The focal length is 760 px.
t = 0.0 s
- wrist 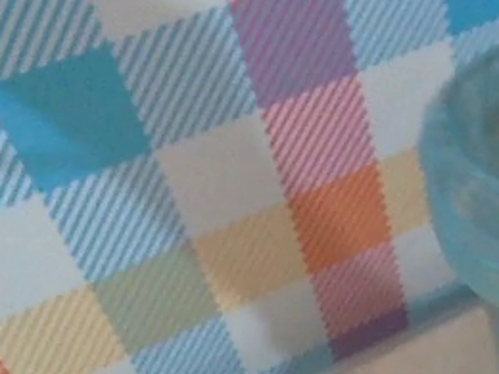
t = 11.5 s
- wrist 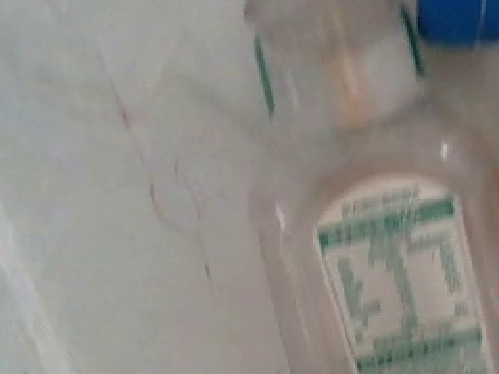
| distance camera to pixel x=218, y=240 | 220 millimeters |
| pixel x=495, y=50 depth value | 212 millimeters |
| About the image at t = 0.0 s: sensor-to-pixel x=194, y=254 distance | 646 millimeters |
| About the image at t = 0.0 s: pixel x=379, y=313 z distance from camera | 747 millimeters |
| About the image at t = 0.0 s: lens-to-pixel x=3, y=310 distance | 615 millimeters |
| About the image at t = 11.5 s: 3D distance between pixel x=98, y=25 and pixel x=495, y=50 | 115 millimeters |
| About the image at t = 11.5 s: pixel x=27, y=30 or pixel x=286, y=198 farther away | pixel x=27, y=30 |
